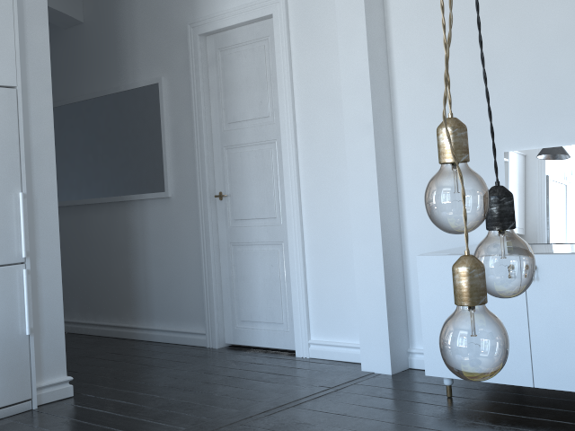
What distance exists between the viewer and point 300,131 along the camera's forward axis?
5.32 metres

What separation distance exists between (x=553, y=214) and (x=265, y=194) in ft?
7.30

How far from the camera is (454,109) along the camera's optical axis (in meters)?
4.48

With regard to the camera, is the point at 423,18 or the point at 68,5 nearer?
the point at 423,18

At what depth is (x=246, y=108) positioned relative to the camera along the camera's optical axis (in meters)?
5.74

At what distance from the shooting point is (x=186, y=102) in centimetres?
612

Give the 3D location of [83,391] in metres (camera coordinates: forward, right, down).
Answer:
(4.94, -1.22, 1.05)

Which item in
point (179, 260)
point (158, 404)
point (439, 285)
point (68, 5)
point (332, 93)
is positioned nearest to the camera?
point (439, 285)

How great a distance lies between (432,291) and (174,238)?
111 inches

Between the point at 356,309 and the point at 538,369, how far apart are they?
1.62 meters

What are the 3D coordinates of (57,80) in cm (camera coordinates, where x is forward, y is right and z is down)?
(737, -212, -125)

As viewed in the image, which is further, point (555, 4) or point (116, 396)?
point (116, 396)

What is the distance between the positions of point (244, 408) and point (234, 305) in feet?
5.79

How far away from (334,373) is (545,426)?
5.36 feet

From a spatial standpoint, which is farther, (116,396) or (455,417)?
(116,396)

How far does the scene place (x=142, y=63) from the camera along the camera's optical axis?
648cm

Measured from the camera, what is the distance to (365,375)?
470 centimetres

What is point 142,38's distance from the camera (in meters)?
6.46

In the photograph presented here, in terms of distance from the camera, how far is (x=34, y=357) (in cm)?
461

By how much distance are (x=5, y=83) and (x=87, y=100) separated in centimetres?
252

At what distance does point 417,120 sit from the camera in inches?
183

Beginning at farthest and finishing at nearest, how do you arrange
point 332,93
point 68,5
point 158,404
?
point 68,5 → point 332,93 → point 158,404

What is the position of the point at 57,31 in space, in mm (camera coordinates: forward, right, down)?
(7325, -2110, -1696)
